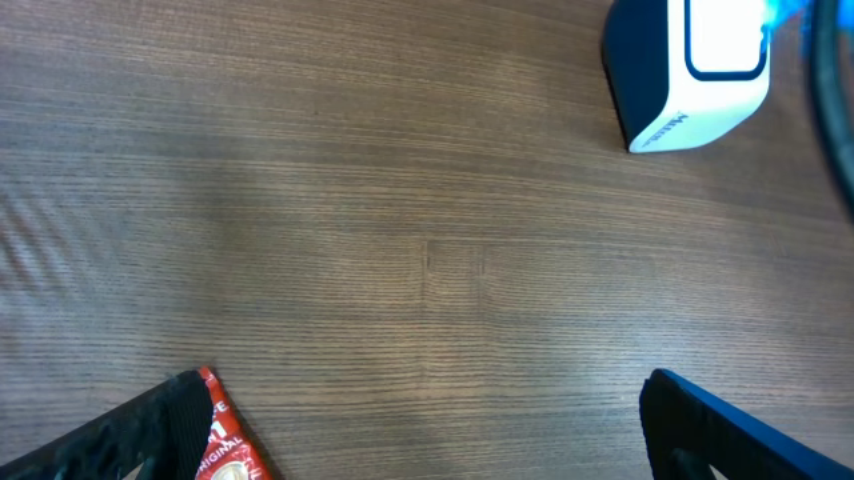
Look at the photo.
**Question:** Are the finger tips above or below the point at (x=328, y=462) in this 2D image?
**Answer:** above

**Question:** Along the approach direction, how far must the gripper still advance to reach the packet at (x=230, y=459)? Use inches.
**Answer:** approximately 2.7 in

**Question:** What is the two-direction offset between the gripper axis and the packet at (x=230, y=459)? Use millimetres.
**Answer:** 95 mm to the left, then 113 mm down

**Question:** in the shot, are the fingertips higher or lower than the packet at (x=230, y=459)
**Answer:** higher

